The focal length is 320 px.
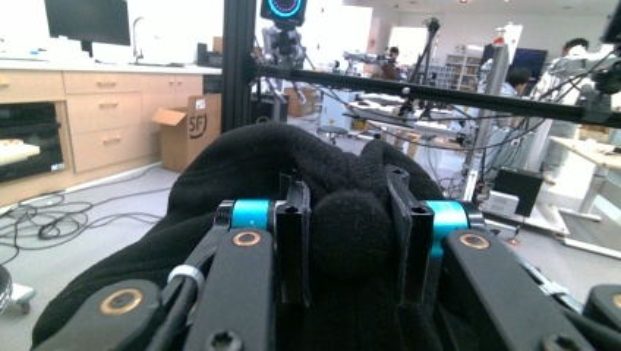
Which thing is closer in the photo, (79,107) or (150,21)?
(79,107)

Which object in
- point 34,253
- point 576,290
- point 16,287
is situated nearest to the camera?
point 16,287

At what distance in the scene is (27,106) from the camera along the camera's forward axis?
1.904 metres

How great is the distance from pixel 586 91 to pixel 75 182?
2793mm

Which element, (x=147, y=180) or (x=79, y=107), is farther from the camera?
(x=147, y=180)

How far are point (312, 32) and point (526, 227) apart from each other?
393.0 cm

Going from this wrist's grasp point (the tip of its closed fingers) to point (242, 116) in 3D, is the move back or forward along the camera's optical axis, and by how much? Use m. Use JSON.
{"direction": "forward", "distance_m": 1.091}

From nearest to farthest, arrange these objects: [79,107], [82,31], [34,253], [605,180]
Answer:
[34,253], [79,107], [82,31], [605,180]

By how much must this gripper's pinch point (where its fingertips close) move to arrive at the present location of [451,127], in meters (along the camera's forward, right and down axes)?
(1.451, 0.687, -0.242)

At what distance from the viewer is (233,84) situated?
1.182 metres

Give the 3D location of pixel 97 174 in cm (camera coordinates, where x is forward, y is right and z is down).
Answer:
(238.1, -160.9, -0.4)

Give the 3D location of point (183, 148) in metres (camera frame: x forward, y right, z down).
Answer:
(2.633, -1.053, -0.224)

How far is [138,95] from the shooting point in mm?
2510

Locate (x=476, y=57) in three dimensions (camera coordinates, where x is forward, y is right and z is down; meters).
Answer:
(5.013, 2.634, -1.870)

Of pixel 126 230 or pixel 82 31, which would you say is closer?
pixel 126 230

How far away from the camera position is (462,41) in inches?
200.96

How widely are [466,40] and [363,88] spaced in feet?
16.801

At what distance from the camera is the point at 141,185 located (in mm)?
2412

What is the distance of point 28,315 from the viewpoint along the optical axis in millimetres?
1195

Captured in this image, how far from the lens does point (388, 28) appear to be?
516.9cm

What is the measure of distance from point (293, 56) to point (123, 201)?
5.639 feet

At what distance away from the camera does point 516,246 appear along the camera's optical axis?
7.056 ft

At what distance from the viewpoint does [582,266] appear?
6.565 ft

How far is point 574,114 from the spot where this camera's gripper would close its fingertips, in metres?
0.913

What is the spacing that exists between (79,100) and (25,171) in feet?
1.833

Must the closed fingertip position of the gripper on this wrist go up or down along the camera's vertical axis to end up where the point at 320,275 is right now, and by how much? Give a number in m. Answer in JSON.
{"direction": "down", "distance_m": 0.021}

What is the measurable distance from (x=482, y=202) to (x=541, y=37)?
4.020 metres
